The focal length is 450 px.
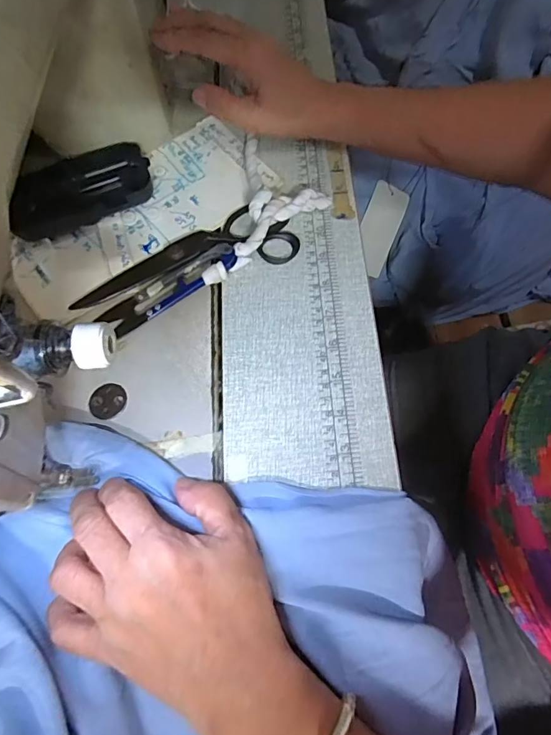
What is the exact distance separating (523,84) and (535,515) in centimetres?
33.5

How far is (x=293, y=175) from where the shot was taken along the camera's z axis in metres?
0.38

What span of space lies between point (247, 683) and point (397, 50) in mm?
580

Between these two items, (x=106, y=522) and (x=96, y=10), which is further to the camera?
(x=96, y=10)

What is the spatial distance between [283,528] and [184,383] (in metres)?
0.12

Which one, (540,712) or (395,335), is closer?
(540,712)

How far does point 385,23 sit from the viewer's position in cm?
47.5

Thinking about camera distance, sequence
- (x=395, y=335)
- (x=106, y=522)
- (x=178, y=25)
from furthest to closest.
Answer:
1. (x=395, y=335)
2. (x=178, y=25)
3. (x=106, y=522)

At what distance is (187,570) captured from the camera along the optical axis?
0.24 m

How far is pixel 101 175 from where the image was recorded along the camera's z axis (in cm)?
37.3

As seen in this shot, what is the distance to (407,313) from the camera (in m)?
0.61

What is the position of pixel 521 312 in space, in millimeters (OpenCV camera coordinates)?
(369, -84, 626)

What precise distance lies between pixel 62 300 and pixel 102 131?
136mm

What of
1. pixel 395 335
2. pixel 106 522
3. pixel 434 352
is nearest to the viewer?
pixel 106 522

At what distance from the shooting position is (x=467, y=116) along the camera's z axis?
1.126 ft

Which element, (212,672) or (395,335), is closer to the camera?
(212,672)

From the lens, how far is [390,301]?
627mm

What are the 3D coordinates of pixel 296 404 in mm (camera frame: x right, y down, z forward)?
(17, 24, 308)

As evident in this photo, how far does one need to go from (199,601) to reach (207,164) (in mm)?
328

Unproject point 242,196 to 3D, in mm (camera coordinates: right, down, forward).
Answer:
(-24, -143, 369)

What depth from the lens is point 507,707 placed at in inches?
14.87

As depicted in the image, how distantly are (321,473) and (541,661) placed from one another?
28.3cm

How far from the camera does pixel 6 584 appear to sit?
270 millimetres
